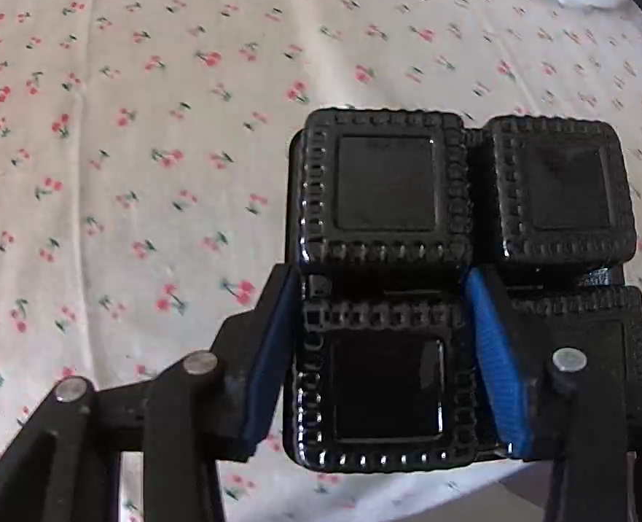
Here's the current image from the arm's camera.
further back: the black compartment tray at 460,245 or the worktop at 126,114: The worktop
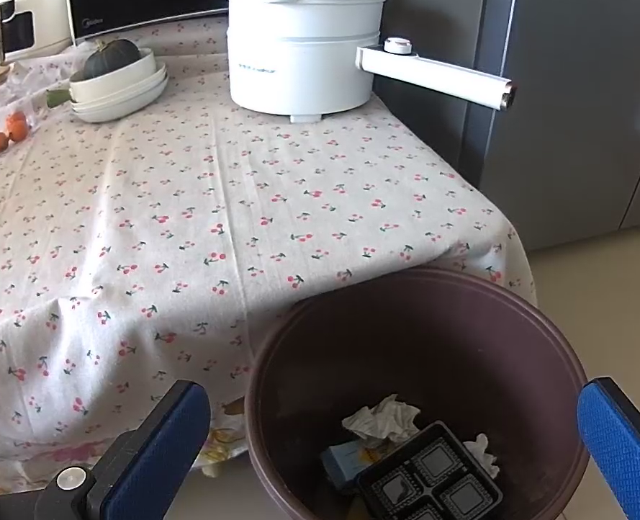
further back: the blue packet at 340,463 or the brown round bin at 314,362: The blue packet
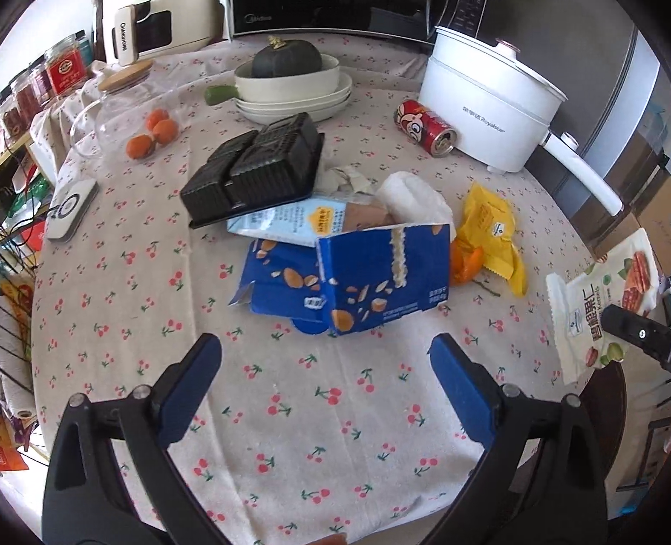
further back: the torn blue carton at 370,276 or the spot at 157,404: The torn blue carton at 370,276
